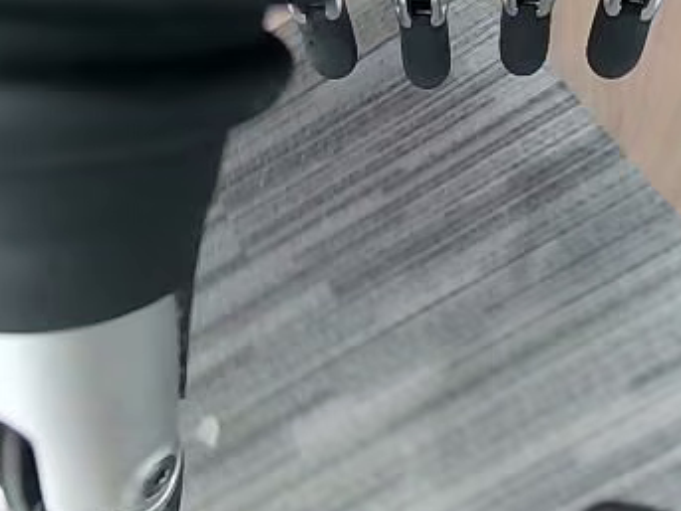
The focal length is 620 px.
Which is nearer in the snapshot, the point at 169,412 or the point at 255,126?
the point at 169,412

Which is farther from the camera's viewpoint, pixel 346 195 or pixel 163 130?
pixel 346 195

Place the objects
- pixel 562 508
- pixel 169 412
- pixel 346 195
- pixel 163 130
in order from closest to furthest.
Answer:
pixel 163 130
pixel 169 412
pixel 562 508
pixel 346 195

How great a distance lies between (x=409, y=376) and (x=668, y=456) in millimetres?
256

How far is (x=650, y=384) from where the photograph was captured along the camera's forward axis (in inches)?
22.69

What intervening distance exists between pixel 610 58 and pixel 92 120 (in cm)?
13.9

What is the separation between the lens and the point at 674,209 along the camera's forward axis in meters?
0.58

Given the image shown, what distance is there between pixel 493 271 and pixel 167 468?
1.809ft

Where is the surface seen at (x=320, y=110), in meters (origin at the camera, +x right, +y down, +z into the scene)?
(-0.023, -0.166, 0.705)

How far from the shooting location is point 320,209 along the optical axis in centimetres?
69.9

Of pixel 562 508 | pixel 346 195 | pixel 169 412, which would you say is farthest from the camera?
pixel 346 195

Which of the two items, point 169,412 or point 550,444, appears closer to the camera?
point 169,412

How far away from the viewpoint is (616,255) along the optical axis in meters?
0.59

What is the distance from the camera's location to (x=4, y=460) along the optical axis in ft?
0.25

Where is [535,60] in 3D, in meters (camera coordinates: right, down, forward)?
(0.055, -0.055, 0.169)

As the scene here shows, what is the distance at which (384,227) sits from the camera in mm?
673

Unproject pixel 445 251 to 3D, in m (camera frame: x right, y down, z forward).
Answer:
(0.111, -0.004, 0.649)

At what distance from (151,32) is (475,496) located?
2.126 ft

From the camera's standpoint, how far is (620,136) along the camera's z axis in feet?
1.68

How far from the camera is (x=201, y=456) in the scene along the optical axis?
736mm

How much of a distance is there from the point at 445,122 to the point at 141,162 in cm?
62.6

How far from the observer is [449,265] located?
0.65 m

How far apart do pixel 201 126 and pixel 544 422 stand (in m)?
0.61
